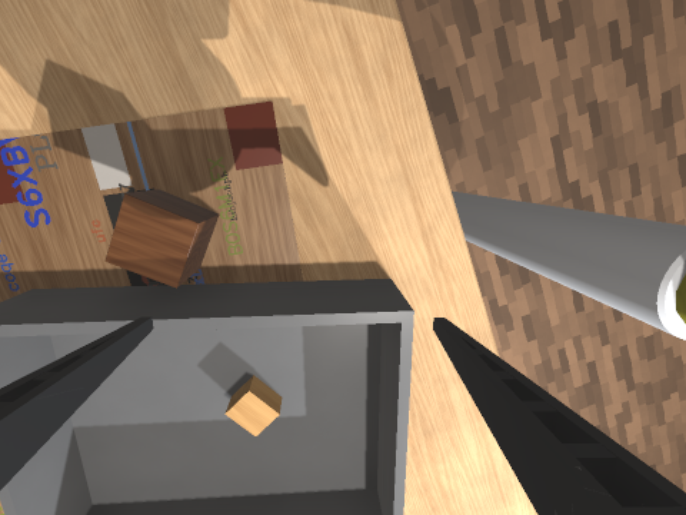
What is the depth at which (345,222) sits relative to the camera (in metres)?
0.252

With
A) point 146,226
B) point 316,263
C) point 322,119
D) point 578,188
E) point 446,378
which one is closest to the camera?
point 146,226

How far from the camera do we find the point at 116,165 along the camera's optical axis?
22.7 cm

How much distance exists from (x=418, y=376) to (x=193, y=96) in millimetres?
278

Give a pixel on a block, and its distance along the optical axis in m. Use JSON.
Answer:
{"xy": [160, 236], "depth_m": 0.198}

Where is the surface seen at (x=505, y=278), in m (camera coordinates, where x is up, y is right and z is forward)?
(-0.069, 0.530, 1.117)

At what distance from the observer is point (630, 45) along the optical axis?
0.970 metres

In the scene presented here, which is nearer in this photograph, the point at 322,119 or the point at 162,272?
the point at 162,272

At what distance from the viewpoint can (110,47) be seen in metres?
0.210

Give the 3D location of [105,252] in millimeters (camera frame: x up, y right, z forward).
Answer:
(4, -178, 241)

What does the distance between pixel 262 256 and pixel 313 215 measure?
0.051 meters

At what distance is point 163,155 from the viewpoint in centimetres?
22.8

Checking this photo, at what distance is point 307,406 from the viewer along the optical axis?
0.286m

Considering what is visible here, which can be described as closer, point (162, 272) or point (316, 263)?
point (162, 272)

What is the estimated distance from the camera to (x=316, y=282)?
0.843 feet

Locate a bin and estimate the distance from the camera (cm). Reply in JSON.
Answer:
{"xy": [187, 386], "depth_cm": 27.1}

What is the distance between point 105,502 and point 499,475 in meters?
0.367

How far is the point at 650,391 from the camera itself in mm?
1284

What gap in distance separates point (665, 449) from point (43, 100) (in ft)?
6.732
